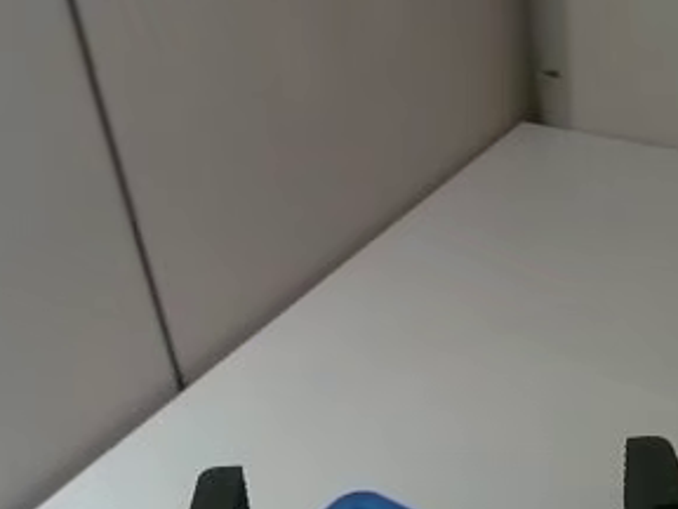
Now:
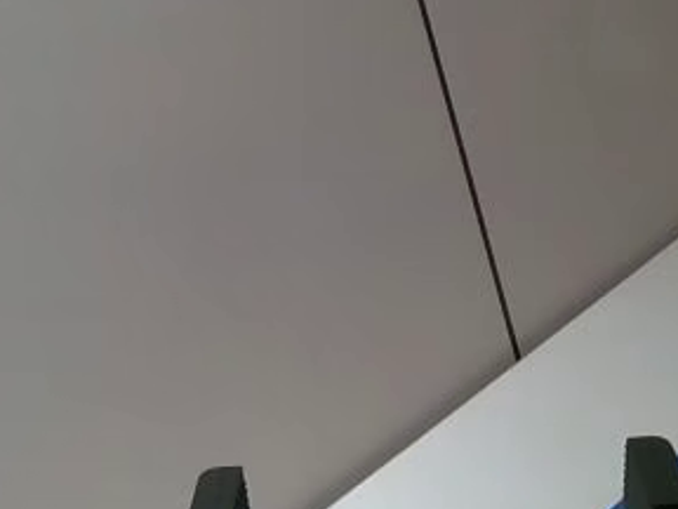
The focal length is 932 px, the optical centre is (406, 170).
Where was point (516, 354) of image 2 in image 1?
[180, 384]
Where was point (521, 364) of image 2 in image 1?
[180, 398]
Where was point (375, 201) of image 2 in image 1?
[15, 228]
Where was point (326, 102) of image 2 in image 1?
out of view
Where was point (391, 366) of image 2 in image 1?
[32, 409]
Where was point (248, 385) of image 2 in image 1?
out of view
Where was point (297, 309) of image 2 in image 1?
out of view
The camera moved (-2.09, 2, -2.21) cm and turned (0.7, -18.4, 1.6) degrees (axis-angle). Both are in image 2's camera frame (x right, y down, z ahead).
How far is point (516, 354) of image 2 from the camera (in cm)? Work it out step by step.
Match in image 1: (180, 384)
Lens distortion: small
Without the rotation = (180, 384) rotated by (-0.7, 18.4, -1.6) degrees = (490, 393)
Shift in y = 393 - 354 = 39 px
Pixels from centre = 393 - 170 = 223 px
Depth = (focal length * move down - pixels from centre * move ahead) / shift = (932 * 2 - 223 * (-2.21)) / 39 = (1864 - (-492.83)) / 39 = 2356.83 / 39 = 60.4 cm
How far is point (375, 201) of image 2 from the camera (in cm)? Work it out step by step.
Match in image 1: (15, 228)
Lens distortion: small
Without the rotation = (15, 228) rotated by (-0.7, 18.4, -1.6) degrees = (336, 241)
Shift in y = 241 - 201 = 40 px
Pixels from centre = 241 - 170 = 71 px
Depth = (focal length * move down - pixels from centre * move ahead) / shift = (932 * 2 - 71 * (-2.21)) / 40 = (1864 - (-156.91)) / 40 = 2020.91 / 40 = 50.5 cm
